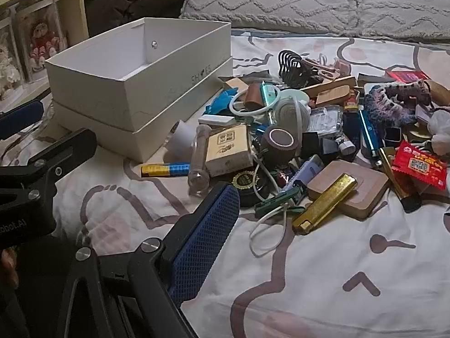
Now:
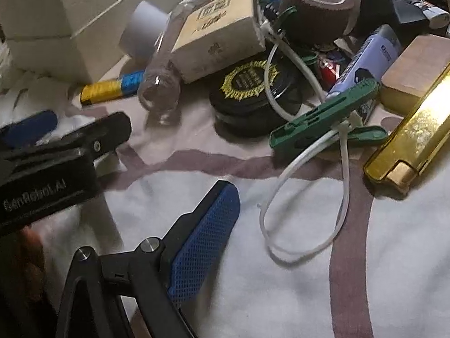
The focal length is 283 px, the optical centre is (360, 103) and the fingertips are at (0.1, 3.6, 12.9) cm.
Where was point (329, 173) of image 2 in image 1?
[278, 223]
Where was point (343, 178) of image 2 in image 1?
[283, 225]
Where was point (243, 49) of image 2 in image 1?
[242, 164]
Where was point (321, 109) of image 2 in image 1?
[276, 197]
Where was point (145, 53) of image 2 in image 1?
[182, 153]
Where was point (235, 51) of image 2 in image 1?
[238, 165]
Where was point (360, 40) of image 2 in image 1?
[302, 161]
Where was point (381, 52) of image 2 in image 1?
[309, 171]
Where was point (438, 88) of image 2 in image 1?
[329, 190]
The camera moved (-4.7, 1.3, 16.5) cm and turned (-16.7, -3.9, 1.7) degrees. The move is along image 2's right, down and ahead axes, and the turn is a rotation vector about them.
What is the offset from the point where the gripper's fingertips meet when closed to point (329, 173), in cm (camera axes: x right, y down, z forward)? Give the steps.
In image 1: (278, 223)
Lens distortion: too large to triangulate
Depth by eye ~ 11.2 cm
Right of the camera = (x - centre x) * depth / focal length = (329 - 360) * 11.2 / 283 = -1.2 cm
Down from the camera = (y - centre y) * depth / focal length = (173 - 103) * 11.2 / 283 = 2.8 cm
Offset = (right, down, depth) - fingertips = (-1.2, 2.8, 11.2) - (0.1, 3.6, 12.9) = (-1.3, -0.8, -1.7) cm
If I closed now, would that point be between the fingertips? maybe
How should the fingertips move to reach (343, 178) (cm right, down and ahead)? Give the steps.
In image 1: (283, 225)
Lens distortion: too large to triangulate
Depth by eye ~ 10.9 cm
Right of the camera = (x - centre x) * depth / focal length = (343 - 360) * 10.9 / 283 = -0.7 cm
Down from the camera = (y - centre y) * depth / focal length = (178 - 103) * 10.9 / 283 = 2.9 cm
Offset = (right, down, depth) - fingertips = (-0.7, 2.9, 10.9) - (0.1, 3.6, 12.9) = (-0.8, -0.7, -2.0) cm
If I closed now, would that point be between the fingertips? maybe
